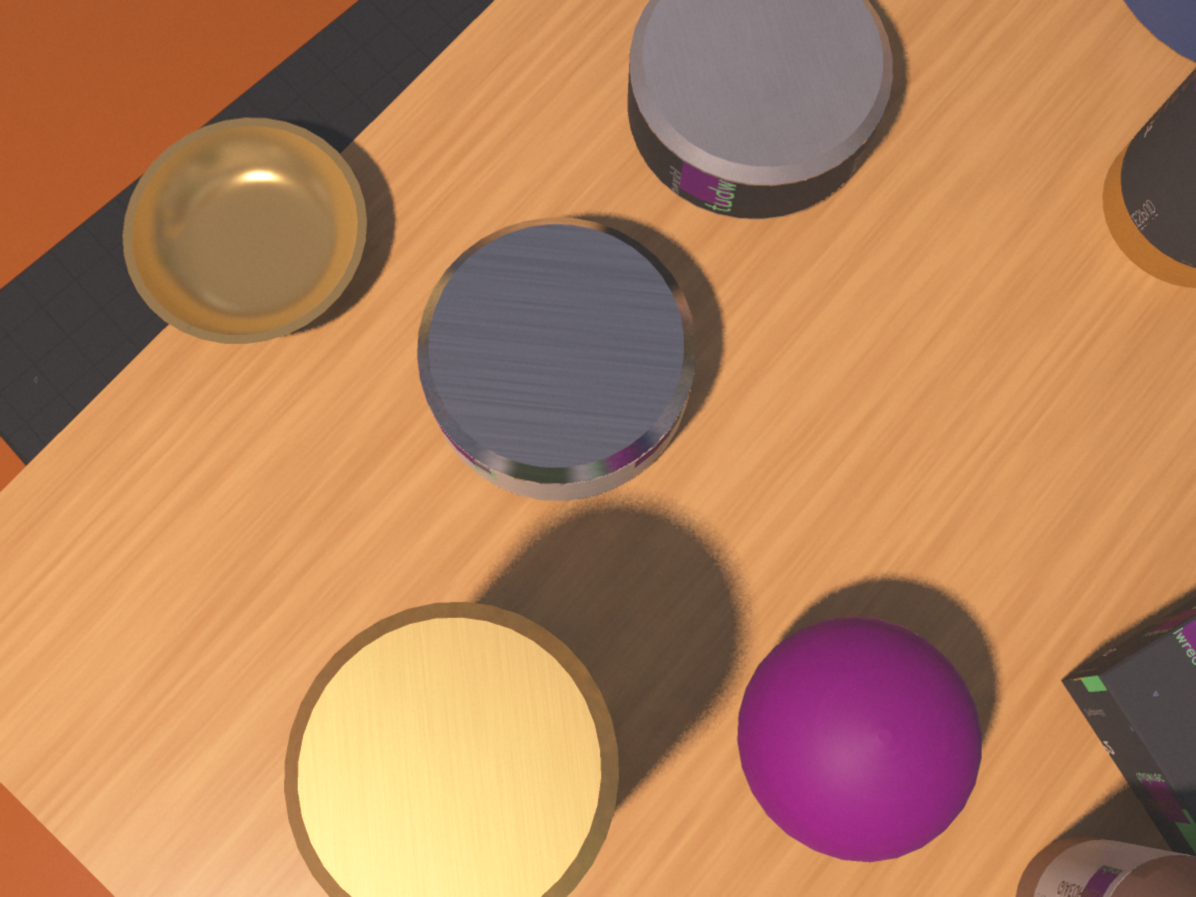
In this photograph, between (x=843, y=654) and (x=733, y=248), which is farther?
(x=733, y=248)

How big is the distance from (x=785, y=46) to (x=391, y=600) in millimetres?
216

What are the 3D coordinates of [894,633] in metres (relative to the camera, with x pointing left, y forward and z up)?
(-0.080, 0.331, -0.050)

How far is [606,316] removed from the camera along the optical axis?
0.369m

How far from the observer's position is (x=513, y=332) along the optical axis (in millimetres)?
368

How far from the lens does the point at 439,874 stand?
0.261 meters

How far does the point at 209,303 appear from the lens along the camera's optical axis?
15.80 inches

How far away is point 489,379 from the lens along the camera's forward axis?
1.196 ft

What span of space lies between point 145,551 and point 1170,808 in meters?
0.319

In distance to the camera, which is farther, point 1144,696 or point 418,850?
point 1144,696

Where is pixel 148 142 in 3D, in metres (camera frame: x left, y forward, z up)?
(0.441, 1.195, 0.300)

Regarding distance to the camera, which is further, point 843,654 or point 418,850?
point 843,654

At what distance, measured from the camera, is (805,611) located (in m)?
0.384

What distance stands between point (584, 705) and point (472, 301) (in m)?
0.147

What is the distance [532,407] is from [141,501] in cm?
13.3

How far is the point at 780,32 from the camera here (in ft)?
1.285

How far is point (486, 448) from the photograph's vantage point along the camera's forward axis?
1.180 ft
